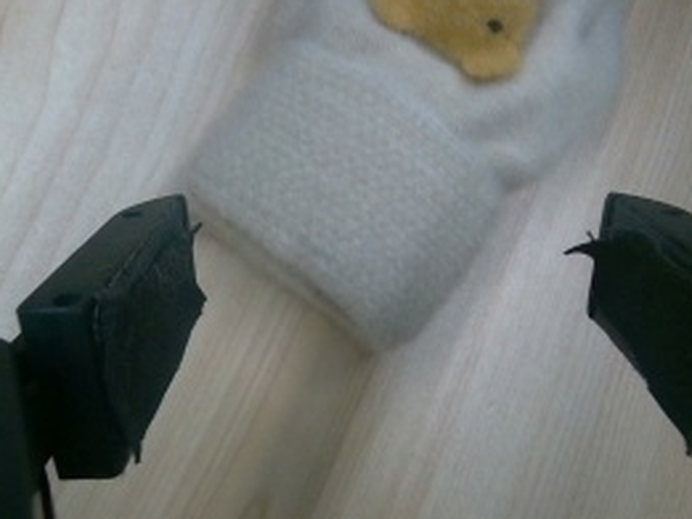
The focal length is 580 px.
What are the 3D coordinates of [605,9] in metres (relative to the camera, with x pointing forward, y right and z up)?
(0.168, 0.078, 0.075)

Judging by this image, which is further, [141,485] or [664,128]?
[664,128]

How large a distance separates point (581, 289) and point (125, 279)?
14.7 cm

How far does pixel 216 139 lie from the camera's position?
15.9 cm

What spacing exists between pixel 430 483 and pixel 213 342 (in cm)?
7.4

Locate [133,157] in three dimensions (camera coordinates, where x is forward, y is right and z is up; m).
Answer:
(0.172, -0.063, 0.031)

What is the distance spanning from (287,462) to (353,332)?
1.60 inches

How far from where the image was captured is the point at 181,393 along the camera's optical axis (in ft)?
0.531

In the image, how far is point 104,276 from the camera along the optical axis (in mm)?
75

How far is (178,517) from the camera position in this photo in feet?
0.512

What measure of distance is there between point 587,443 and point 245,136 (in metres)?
0.134

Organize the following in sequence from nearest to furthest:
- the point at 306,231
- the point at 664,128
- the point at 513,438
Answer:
the point at 306,231, the point at 513,438, the point at 664,128

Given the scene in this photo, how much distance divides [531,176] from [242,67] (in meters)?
0.095

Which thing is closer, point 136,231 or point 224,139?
point 136,231

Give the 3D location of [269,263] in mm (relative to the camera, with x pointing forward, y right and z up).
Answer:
(155, -20, -1)

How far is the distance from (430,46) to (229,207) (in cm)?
6.7

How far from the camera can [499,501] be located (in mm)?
166

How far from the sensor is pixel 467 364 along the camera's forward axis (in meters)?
0.173

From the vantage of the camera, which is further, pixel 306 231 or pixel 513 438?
pixel 513 438

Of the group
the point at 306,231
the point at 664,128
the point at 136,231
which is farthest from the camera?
the point at 664,128

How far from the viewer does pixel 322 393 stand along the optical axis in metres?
0.166

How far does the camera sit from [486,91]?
14.3cm

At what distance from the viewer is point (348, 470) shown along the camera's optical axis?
0.163m
